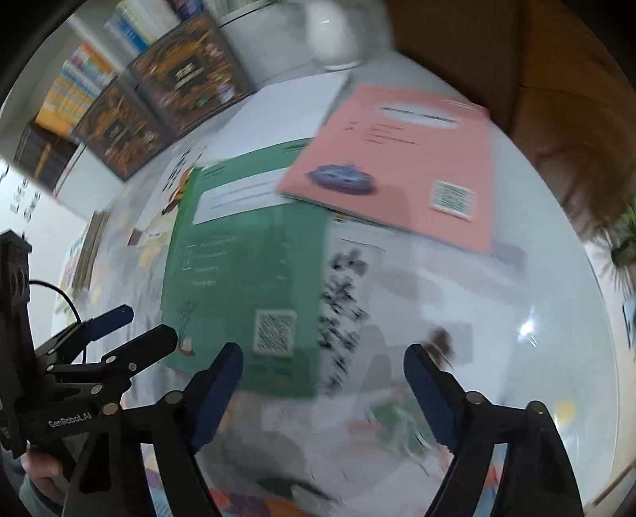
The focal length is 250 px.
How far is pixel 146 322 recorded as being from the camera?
0.217 m

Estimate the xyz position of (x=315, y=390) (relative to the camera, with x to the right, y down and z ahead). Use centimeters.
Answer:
(-0.3, 6.7, 14.0)

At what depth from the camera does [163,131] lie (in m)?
0.381

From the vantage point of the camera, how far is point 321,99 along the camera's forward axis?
26.7 cm

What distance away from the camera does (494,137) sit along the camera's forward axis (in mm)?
172

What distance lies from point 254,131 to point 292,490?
373 mm

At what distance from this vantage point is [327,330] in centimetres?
15.2

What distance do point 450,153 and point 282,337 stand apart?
207 millimetres

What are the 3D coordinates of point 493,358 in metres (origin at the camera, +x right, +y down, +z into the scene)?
(0.102, 0.046, 0.113)

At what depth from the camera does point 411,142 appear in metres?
0.187

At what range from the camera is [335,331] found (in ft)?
0.492

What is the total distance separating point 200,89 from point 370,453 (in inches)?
22.82

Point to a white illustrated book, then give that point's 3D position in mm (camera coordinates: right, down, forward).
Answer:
(397, 318), at (46, 23, 141)

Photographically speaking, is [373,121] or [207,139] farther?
[207,139]

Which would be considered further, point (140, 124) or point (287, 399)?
point (140, 124)

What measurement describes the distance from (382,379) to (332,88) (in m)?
0.371

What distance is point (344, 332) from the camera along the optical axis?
148mm

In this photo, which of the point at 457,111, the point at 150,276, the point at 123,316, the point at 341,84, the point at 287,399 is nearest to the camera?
the point at 287,399
